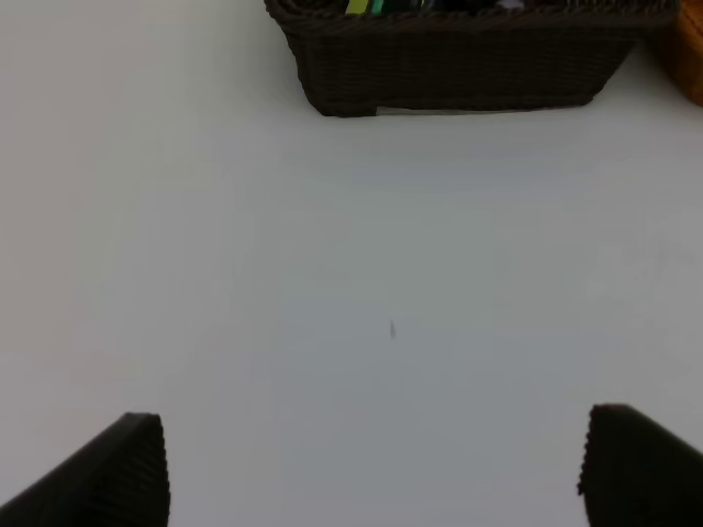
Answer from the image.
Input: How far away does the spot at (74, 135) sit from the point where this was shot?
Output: 0.500 m
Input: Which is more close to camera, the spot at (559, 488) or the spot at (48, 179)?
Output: the spot at (559, 488)
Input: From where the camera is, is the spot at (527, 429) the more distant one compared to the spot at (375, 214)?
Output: no
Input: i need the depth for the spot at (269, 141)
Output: 0.511 m
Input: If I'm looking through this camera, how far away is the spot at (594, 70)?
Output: 0.516 m
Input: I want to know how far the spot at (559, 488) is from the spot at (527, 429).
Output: 0.035 m
